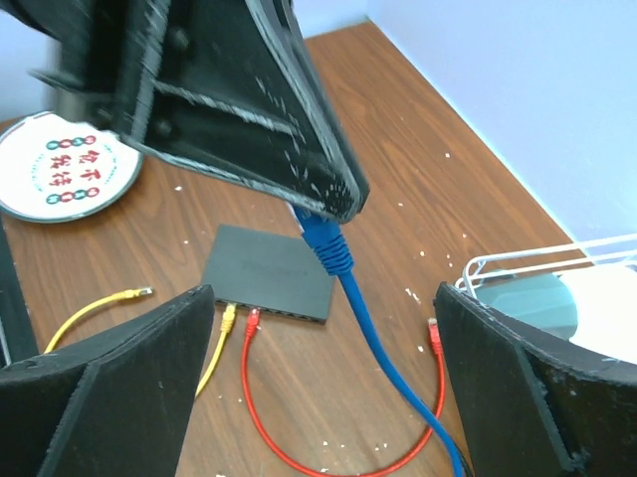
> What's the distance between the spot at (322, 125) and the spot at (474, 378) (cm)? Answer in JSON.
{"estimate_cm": 9.1}
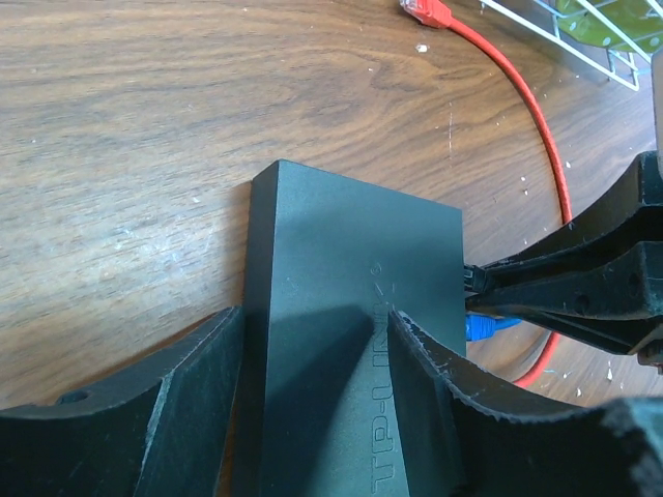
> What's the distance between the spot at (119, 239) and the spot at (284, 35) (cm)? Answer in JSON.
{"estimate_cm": 11.9}
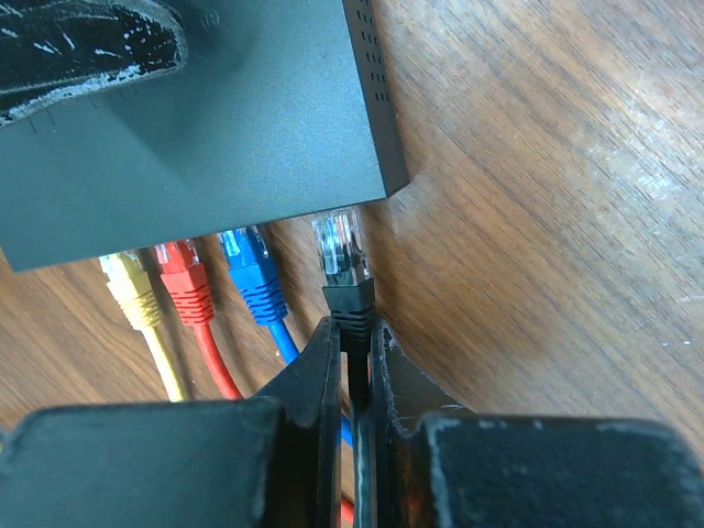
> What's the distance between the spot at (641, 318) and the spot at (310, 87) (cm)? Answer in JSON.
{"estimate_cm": 11.1}
